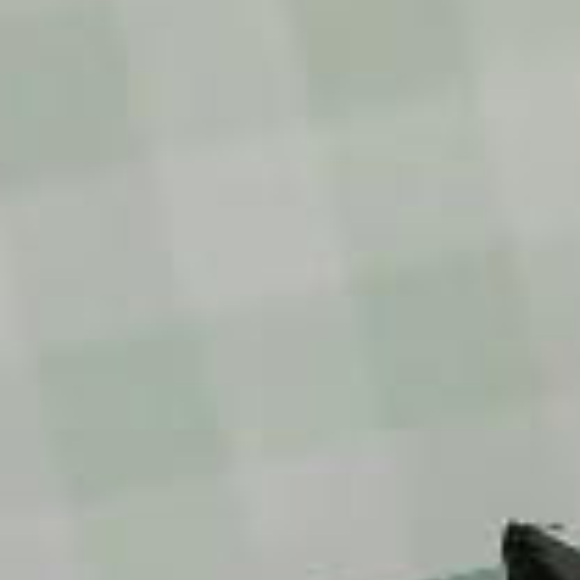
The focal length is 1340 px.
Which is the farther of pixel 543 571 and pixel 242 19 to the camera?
pixel 242 19

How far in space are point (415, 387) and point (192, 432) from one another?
5.4 cm

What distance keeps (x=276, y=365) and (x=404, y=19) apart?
0.08 m

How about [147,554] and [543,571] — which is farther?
[147,554]

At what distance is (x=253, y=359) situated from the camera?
12.39 inches

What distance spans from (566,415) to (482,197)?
0.179ft

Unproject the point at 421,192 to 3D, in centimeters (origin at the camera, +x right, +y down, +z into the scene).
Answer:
(3.0, -2.2, 31.0)

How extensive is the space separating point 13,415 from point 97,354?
0.03 metres

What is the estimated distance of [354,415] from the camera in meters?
0.32

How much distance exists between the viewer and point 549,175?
0.31m

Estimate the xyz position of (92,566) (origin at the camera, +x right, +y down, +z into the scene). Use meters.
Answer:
(-0.048, 0.067, 0.320)

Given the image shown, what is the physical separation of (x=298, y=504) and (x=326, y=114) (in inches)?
3.62

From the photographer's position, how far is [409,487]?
316 mm

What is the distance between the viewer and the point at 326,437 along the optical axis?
316 mm

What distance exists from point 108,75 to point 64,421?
82mm

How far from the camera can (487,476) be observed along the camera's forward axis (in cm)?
31.6

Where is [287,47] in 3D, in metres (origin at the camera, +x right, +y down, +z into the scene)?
(-0.001, -0.055, 0.308)

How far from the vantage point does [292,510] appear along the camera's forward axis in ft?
1.04

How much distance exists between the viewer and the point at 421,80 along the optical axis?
308mm

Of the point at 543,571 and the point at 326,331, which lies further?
the point at 326,331

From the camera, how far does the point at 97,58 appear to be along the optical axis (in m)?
0.31
